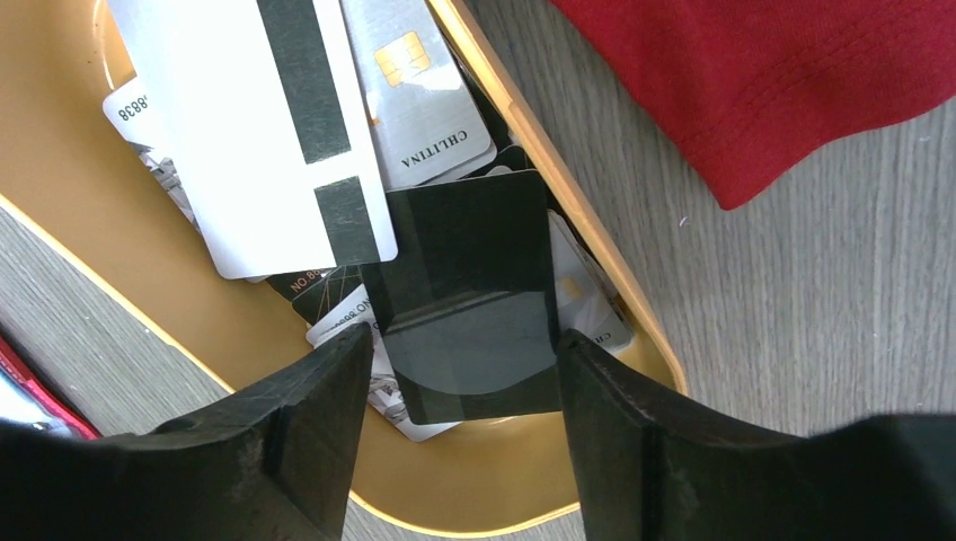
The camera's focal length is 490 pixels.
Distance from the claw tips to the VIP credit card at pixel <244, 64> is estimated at 3.6 in.
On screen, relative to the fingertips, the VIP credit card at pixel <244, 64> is higher.
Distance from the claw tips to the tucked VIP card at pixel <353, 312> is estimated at 1.3 in.
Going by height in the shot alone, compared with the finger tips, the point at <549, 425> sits lower.
